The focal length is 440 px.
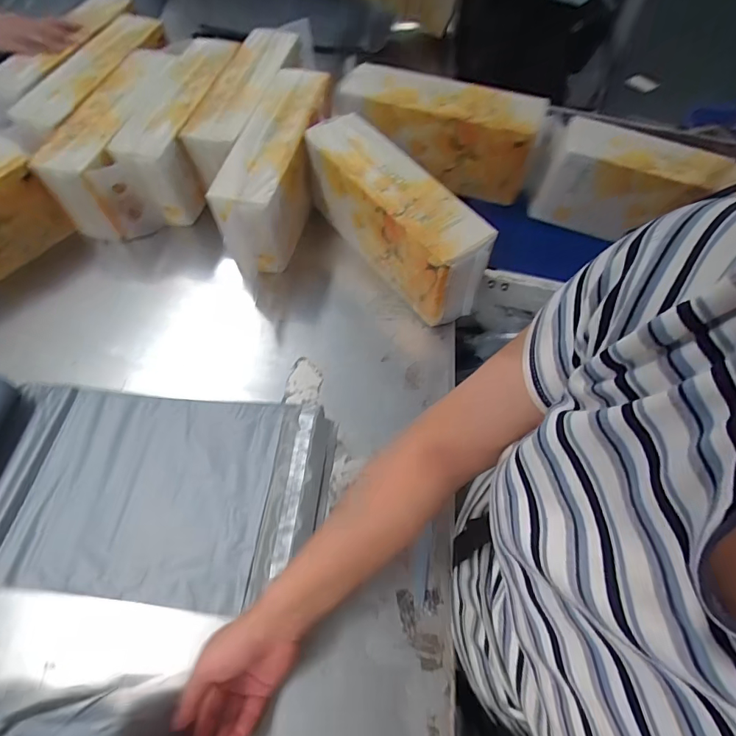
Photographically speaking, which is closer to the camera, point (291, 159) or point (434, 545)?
point (434, 545)

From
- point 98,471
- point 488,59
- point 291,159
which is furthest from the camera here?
point 488,59

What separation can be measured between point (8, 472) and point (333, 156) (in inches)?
22.18

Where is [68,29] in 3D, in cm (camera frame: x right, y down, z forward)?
(-48.0, -54.3, 70.2)

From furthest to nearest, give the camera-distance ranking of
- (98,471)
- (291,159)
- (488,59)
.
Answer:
(488,59), (291,159), (98,471)

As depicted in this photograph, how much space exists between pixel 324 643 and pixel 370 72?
750 millimetres

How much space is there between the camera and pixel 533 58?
78.1 centimetres

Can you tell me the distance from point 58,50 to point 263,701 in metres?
0.966

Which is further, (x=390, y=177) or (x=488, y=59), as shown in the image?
(x=488, y=59)

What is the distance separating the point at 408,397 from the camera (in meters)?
0.567

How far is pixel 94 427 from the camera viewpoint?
0.545m

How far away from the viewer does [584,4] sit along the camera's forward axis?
72.3 centimetres

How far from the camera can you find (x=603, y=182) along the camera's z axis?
24.21 inches

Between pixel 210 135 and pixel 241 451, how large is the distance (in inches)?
17.63

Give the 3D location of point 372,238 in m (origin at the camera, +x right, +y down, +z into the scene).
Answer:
(0.007, -0.181, 0.612)

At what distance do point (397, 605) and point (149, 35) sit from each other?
937 millimetres

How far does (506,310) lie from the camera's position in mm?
702

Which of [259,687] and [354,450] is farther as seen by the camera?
[354,450]

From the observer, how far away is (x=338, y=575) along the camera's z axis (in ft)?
1.250

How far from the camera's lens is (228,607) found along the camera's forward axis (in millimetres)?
451

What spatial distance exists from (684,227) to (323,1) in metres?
1.110

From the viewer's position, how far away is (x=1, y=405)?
520mm

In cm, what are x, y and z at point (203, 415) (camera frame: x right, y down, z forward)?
(-20.9, 6.0, 55.7)
